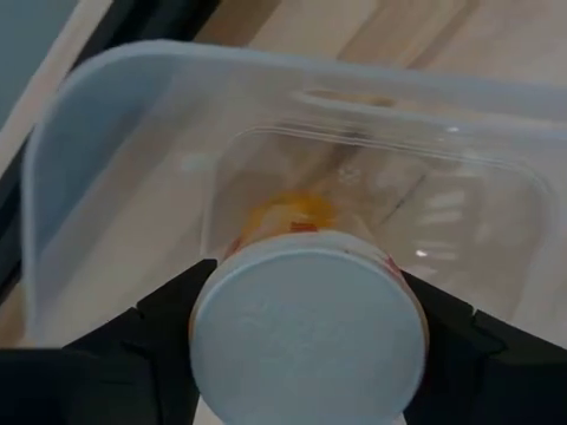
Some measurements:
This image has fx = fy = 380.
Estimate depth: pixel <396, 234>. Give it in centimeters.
13.3 centimeters from the camera.
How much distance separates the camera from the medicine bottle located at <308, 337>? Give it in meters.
Close to 0.067 meters.
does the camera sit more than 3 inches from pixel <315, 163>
yes
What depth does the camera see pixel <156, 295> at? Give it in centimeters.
Pixel <156, 295> sits about 8.0 centimeters away.
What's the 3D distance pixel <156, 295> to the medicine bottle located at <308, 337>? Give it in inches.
Around 1.3 inches, point to point.
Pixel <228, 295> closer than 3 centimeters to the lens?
no
